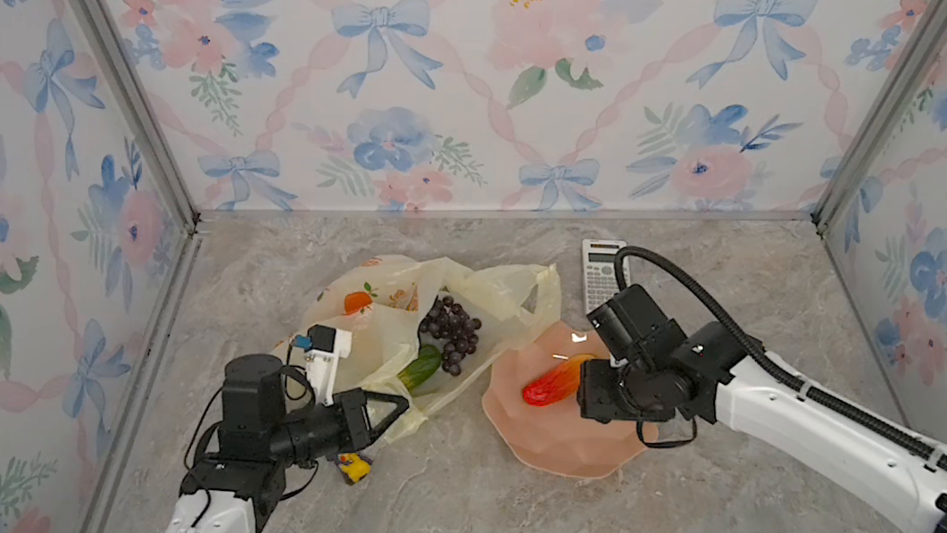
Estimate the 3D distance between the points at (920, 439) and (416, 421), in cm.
50.1
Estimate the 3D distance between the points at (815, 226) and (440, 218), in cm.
71.3
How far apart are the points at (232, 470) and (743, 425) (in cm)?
46.4
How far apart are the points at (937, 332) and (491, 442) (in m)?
0.681
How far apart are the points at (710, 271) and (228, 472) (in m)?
0.872
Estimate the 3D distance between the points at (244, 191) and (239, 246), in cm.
11.3
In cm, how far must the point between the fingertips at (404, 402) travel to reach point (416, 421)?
3.3
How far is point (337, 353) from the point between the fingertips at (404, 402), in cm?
10.8
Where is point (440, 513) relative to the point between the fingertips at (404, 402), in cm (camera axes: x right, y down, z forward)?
4.0, 16.2, 7.6
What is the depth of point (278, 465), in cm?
65.5
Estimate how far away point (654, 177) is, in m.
1.232
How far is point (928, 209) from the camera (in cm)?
103.2
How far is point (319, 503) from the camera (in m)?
0.898
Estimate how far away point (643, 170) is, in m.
1.226
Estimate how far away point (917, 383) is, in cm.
103.3
